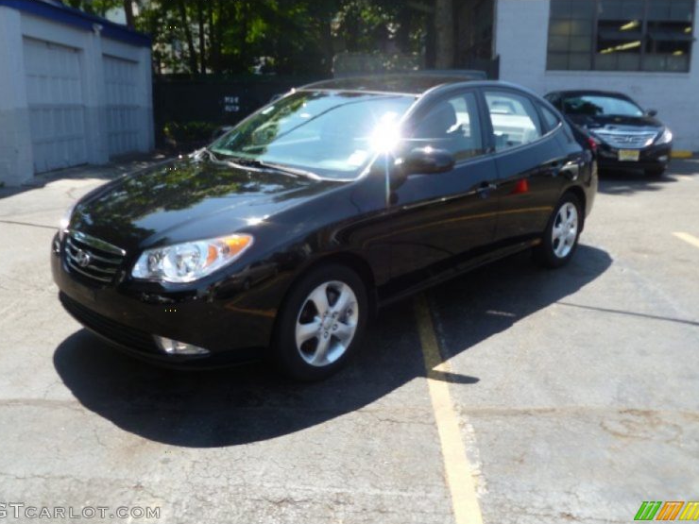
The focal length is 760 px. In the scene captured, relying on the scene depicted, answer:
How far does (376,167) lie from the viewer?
456 cm

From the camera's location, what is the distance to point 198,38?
2796cm

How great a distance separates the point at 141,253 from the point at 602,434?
2445 mm

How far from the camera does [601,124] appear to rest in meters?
13.1

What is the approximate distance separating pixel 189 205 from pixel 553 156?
329cm

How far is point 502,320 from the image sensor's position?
5.34 metres

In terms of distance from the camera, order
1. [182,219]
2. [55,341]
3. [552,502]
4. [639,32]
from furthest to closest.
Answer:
[639,32] → [55,341] → [182,219] → [552,502]

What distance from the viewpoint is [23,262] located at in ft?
22.0

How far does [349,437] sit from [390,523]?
0.72m

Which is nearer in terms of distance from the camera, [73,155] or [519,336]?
[519,336]

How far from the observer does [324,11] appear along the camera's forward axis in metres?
27.6

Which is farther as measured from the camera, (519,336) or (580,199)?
(580,199)

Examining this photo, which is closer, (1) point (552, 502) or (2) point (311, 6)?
(1) point (552, 502)

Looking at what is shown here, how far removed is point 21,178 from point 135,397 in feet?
31.7

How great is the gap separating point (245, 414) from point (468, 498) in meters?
1.26

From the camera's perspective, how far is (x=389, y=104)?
16.7 feet

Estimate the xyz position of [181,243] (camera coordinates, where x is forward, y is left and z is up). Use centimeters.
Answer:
(379, 84, 9)

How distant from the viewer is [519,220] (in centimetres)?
582

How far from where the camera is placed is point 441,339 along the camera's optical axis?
16.3ft

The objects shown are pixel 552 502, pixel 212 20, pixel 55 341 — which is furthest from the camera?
pixel 212 20

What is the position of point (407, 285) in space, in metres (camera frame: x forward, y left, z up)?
(4.79, -0.37, -0.15)

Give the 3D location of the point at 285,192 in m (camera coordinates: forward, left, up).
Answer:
(4.28, 0.36, 0.39)

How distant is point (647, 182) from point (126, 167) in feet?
32.3
